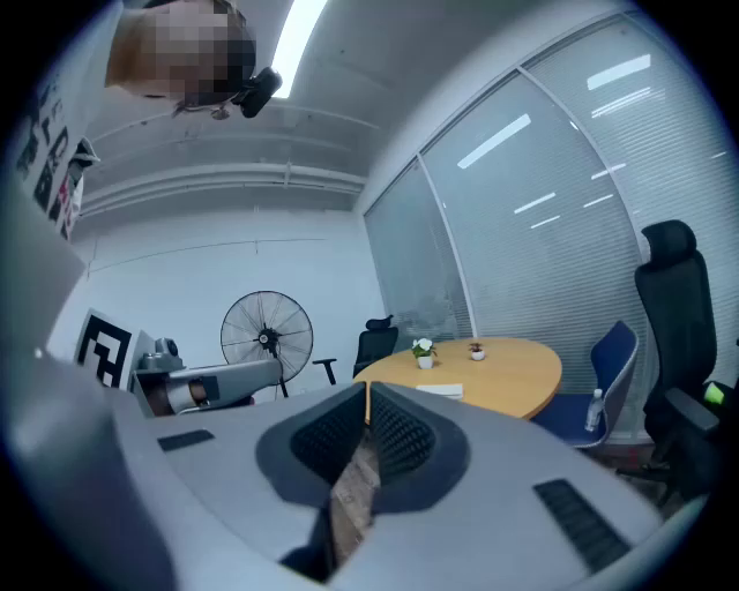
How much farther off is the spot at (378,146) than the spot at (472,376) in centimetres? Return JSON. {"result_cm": 118}
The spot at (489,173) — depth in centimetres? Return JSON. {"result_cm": 90}
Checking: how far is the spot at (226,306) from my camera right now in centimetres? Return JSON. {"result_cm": 157}
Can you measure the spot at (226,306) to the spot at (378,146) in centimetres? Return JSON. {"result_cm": 260}
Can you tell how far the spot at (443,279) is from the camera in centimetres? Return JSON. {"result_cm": 139}
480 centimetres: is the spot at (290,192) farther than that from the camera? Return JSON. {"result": false}
